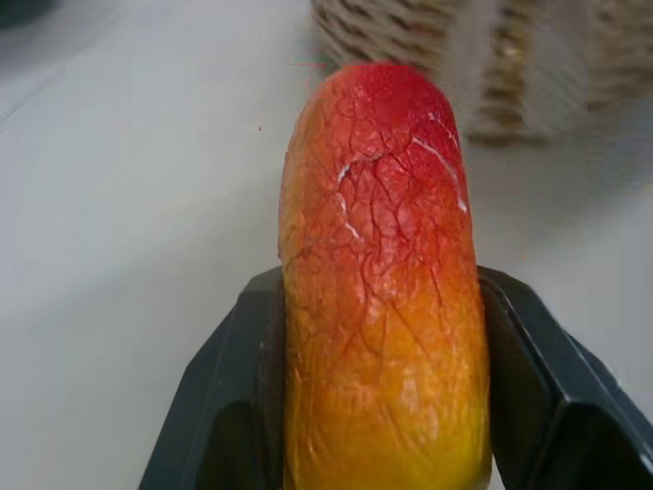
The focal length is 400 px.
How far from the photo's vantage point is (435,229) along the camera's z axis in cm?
6.8

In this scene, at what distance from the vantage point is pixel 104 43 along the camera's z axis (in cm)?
26.2

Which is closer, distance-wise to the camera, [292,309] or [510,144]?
[292,309]

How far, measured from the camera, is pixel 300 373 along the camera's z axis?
66 mm

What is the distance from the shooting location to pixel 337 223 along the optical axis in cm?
7.0

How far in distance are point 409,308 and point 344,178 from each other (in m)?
0.03

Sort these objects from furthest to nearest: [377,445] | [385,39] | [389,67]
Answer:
[385,39], [389,67], [377,445]

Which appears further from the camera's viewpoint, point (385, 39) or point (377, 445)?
point (385, 39)

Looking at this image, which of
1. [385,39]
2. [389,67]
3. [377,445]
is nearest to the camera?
[377,445]

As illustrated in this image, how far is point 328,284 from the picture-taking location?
6.7 cm

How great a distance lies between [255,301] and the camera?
7.1 cm

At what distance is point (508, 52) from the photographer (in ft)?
0.45

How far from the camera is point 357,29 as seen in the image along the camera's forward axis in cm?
17.7

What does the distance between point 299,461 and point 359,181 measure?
1.85 inches

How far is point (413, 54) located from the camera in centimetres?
16.3

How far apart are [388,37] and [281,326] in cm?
14.4

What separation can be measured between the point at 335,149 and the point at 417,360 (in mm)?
41

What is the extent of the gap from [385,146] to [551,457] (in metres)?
0.06

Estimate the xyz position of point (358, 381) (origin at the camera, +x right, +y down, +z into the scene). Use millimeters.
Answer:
(5, 20, 60)

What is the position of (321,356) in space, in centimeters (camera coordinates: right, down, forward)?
(-0.1, 1.7, 6.4)

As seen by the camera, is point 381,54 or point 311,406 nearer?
point 311,406

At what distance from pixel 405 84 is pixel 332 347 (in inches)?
2.21

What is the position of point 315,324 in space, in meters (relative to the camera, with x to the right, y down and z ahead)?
(-0.002, 0.013, 0.066)
